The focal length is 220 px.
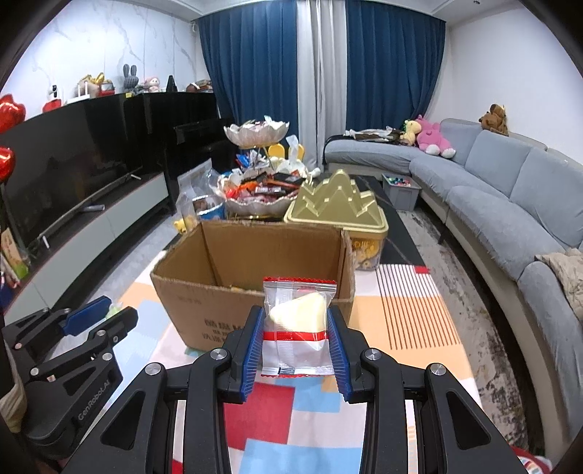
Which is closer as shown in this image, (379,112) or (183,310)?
(183,310)

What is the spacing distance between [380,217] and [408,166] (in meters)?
1.617

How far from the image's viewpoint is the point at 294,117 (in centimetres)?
227.7

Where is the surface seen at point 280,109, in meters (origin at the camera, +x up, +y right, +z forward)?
(1.642, -0.172, 2.241)

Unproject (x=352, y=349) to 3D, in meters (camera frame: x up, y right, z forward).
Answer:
(-0.037, 0.022, 0.078)

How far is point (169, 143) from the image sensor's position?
1.419 metres

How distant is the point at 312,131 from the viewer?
2.352 metres

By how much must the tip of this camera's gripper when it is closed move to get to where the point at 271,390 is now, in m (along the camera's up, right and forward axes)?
(-0.154, -0.033, 0.136)

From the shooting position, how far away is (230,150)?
2.306m

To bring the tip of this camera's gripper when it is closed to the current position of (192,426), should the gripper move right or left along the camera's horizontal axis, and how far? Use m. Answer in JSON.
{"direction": "left", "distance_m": 0.028}

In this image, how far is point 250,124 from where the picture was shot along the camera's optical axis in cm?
57.2

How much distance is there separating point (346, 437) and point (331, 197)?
395 millimetres

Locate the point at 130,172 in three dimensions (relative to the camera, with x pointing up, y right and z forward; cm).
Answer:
(64.9, -135.0, 140.2)

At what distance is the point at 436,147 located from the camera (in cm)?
168.8

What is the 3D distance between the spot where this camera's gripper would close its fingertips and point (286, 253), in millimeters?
226

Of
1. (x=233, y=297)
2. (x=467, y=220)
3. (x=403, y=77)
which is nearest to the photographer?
(x=233, y=297)

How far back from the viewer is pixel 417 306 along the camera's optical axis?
0.375 meters

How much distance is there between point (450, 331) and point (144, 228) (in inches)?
77.78

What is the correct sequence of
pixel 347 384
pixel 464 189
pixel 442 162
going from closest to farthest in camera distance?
1. pixel 347 384
2. pixel 464 189
3. pixel 442 162

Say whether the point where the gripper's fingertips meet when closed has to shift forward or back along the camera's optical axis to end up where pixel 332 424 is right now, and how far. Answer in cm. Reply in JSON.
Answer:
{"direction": "forward", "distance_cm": 9.1}

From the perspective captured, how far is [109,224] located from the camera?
1.030 meters

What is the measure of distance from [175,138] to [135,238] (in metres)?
0.840

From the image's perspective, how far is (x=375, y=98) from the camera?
2.049 m

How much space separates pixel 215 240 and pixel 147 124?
1.737 meters

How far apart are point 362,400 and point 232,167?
9.282ft

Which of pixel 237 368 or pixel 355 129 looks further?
pixel 355 129

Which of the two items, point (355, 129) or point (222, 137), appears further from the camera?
point (355, 129)
